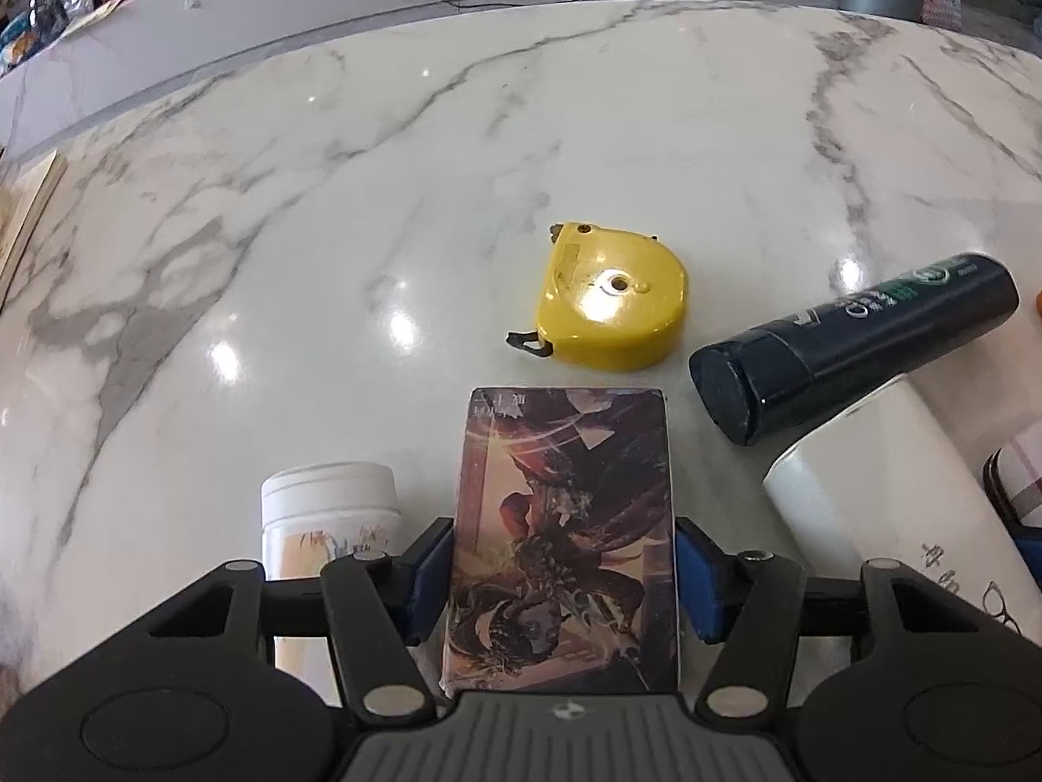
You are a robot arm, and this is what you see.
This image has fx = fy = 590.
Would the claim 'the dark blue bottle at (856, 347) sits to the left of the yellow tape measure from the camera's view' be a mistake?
yes
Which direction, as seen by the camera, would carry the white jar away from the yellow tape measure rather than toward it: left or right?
left
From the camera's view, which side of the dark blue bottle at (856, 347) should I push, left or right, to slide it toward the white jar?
right
